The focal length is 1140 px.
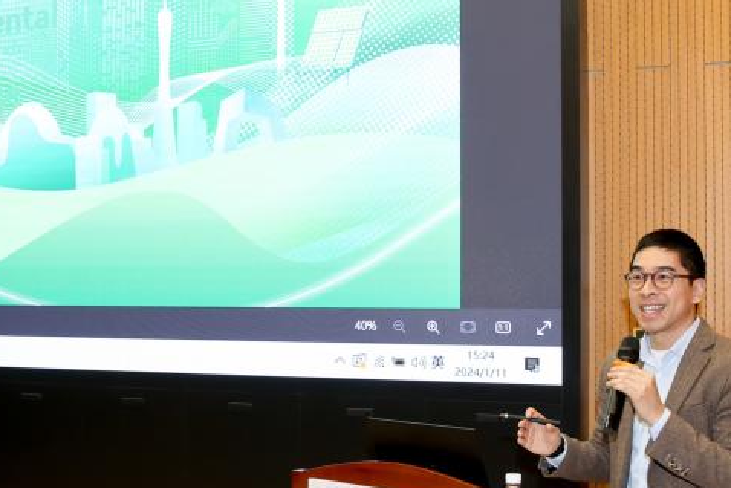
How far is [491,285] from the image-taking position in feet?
12.1

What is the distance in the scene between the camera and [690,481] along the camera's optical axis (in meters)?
2.23

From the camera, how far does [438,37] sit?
150 inches

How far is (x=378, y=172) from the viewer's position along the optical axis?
3851mm

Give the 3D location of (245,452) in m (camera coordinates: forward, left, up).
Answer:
(4.07, 0.43, -0.75)

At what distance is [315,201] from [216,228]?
0.39m

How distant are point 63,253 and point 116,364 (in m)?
0.48

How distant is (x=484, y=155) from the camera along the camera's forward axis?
374cm

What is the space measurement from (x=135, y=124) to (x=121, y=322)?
28.8 inches

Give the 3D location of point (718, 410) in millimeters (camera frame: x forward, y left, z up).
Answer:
(2373, -737, -349)

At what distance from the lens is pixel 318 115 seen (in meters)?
3.94

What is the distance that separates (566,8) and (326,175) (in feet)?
3.17

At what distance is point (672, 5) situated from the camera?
3840mm

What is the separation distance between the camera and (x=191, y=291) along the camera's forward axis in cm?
407

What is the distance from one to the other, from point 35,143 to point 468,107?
1.72m

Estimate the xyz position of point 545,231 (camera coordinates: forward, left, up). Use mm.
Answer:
(3658, -577, 38)

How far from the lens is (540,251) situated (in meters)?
3.66

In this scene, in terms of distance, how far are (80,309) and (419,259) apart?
1.35 metres
